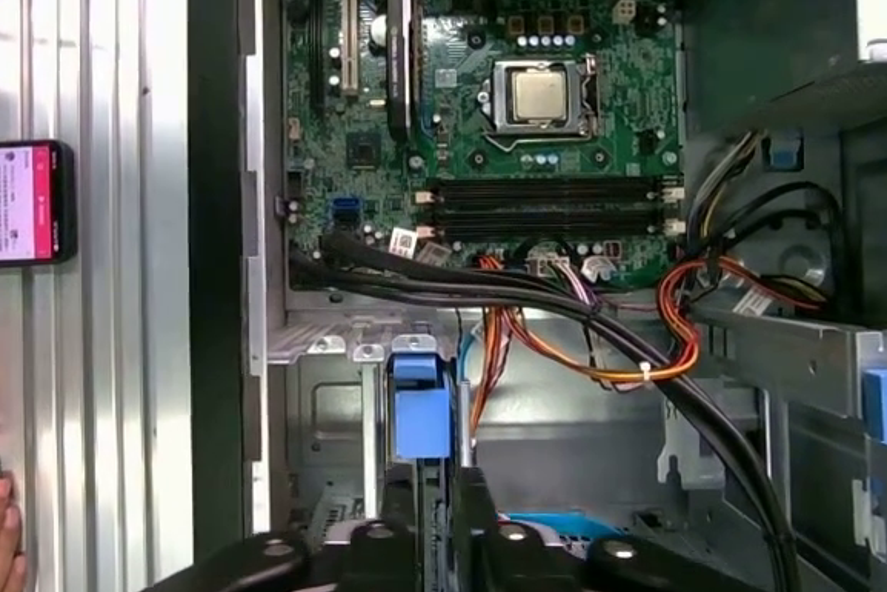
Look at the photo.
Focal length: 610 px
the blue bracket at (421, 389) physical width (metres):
0.022
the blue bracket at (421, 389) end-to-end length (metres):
0.040
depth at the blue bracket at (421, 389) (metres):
0.236
